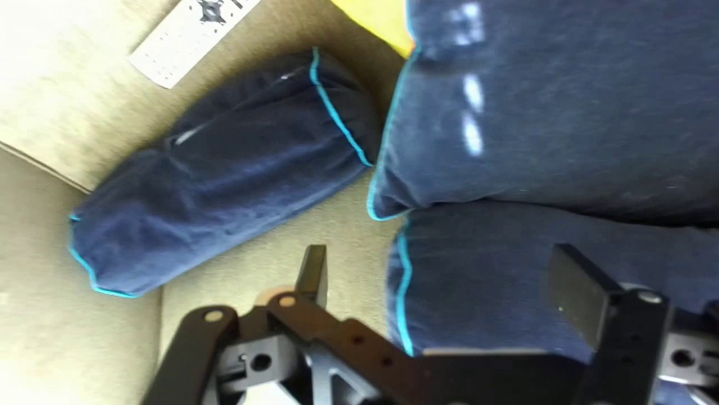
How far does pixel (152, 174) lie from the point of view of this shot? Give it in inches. Around 20 inches
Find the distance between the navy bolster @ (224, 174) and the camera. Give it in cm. Around 48 centimeters
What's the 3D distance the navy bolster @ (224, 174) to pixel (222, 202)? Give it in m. Around 0.04 meters
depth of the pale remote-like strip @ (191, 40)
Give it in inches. Around 19 inches
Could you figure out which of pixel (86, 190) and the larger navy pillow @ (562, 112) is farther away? Pixel (86, 190)
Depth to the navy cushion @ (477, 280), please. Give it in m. Around 0.30 meters
